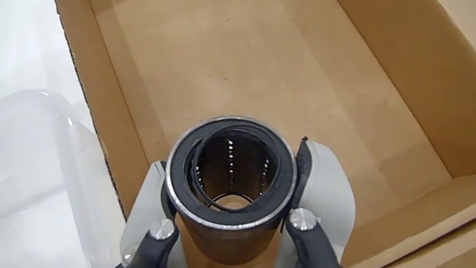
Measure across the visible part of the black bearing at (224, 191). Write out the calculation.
Real span ~ 5.1 cm
Edge pixels: (181, 216), (293, 154)
Span in pixels = sqrt((293 - 181)**2 + (216 - 154)**2) = 128 px
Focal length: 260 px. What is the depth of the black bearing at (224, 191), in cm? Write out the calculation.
Distance from the camera = focal length * real span / span in pixels = 260 * 5.1 / 128 = 10.4 cm
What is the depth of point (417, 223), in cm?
13.6
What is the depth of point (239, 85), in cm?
21.3
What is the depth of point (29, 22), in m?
0.250
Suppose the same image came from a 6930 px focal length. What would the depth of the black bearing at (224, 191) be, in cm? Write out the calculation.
Distance from the camera = focal length * real span / span in pixels = 6930 * 5.1 / 128 = 276.1 cm
